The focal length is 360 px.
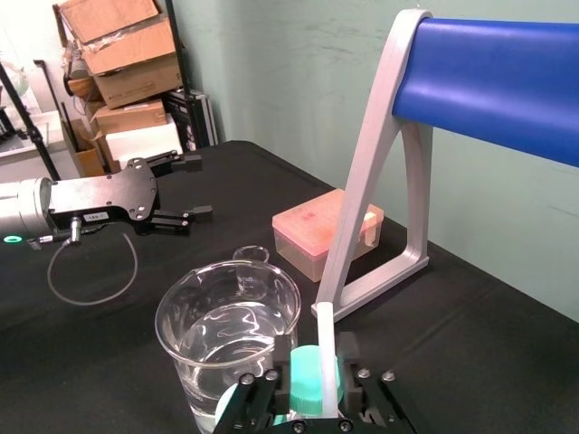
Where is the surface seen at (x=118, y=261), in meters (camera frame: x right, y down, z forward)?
(-0.232, 0.052, 0.469)

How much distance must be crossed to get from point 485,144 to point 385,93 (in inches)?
18.41

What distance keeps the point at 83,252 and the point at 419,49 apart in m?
0.48

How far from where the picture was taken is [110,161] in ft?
6.32

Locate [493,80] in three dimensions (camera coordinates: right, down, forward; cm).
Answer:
(12.4, -8.8, 21.8)

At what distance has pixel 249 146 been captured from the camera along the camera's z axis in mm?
782

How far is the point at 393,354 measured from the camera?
1.096 feet

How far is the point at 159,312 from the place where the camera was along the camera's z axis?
23.2 centimetres

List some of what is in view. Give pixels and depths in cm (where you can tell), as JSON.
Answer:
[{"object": "stirring rod", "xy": [327, 343]}, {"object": "teal cap", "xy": [308, 374], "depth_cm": 18.5}]

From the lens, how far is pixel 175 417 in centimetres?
29.5

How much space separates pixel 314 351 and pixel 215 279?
0.11 m

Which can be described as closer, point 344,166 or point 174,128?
point 344,166

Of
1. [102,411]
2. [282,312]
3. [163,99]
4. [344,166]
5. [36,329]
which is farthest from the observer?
[163,99]

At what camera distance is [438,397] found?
0.30m

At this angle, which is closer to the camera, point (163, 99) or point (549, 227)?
point (549, 227)

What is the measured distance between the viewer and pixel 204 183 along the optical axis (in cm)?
64.4

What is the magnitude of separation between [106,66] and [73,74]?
1.772 feet

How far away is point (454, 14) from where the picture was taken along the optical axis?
1.965ft
